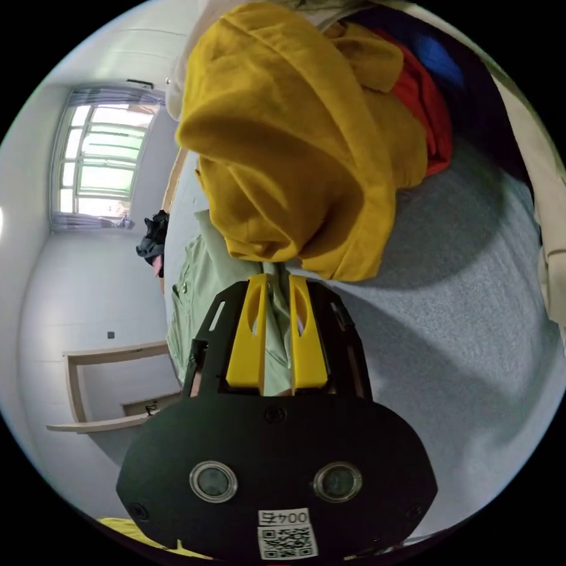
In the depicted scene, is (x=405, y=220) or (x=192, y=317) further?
(x=192, y=317)

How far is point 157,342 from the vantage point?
88.92 inches

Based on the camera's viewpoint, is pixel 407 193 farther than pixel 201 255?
No

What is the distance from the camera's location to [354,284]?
0.550ft

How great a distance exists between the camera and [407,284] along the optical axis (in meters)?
0.136

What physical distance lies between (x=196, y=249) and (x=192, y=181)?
0.300 metres

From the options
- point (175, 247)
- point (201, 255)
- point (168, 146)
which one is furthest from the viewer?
point (168, 146)

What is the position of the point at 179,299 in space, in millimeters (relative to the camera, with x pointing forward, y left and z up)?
(581, 387, -61)

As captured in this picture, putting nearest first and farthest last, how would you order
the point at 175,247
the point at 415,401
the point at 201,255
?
the point at 415,401, the point at 201,255, the point at 175,247

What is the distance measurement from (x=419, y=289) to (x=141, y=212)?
14.560 ft

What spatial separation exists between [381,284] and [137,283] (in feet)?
12.072

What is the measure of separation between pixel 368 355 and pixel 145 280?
3695mm

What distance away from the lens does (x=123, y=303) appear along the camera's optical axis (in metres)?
2.180

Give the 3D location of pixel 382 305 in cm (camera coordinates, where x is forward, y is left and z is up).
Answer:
(15.2, -9.6, -2.2)

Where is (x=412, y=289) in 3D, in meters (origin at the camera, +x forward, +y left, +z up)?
(0.132, -0.118, -0.006)

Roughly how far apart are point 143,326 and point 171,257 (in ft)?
8.341

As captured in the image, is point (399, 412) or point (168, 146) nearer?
point (399, 412)

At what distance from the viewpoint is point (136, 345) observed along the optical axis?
194.4cm

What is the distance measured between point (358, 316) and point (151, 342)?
308.4cm

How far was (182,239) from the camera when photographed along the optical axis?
55.4 cm

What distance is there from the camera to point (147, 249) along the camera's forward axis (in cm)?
205.3

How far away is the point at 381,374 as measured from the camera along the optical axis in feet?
0.484

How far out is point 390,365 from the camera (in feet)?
0.468
